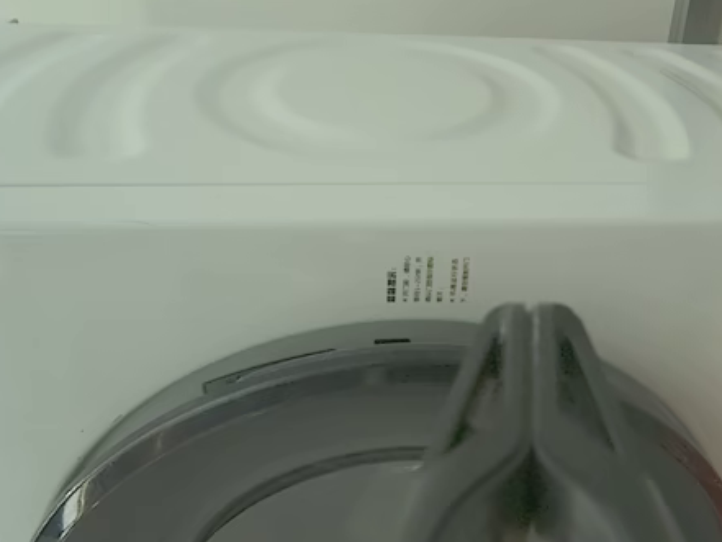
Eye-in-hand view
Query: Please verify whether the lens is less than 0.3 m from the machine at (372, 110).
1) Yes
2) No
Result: 2
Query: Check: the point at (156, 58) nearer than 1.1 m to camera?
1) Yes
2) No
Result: 1
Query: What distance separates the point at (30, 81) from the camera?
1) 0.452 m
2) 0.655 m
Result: 2
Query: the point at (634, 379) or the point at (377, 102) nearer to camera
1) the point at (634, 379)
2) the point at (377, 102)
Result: 1
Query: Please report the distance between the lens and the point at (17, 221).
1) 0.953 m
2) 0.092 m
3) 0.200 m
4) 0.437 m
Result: 4
